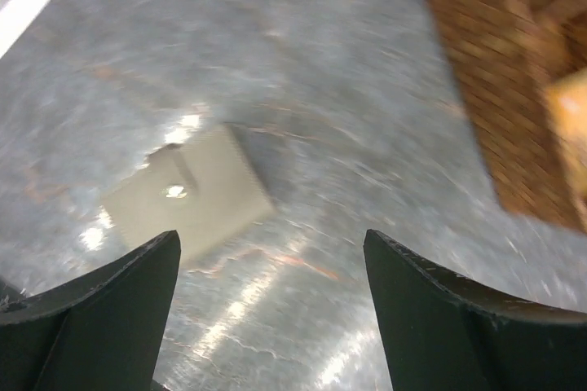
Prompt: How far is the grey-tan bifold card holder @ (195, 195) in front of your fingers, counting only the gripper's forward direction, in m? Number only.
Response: 0.080

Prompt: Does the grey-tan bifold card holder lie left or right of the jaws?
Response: left

